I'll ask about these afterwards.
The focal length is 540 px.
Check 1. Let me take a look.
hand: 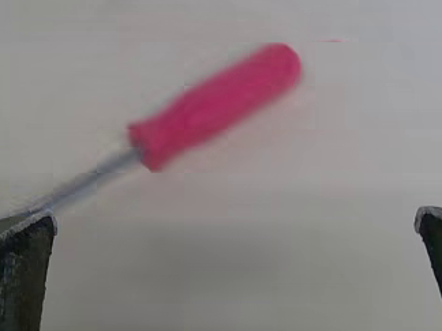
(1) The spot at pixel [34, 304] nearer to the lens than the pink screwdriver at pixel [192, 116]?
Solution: Yes.
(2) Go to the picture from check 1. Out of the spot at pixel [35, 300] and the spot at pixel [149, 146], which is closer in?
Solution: spot at pixel [35, 300]
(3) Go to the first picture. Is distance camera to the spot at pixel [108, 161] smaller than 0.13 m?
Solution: No.
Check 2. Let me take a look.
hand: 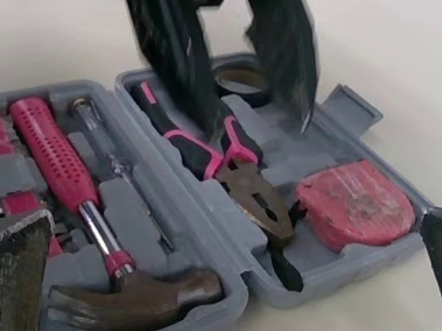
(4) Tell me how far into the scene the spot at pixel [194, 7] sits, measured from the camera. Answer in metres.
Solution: 0.190
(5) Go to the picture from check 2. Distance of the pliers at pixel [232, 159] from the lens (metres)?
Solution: 0.310
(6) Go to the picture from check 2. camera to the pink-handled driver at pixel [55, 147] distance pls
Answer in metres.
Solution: 0.298
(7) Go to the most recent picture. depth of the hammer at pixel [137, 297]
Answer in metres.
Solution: 0.227
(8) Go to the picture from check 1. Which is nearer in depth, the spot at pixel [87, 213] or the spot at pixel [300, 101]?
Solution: spot at pixel [87, 213]
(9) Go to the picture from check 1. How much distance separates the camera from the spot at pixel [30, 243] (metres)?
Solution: 0.085
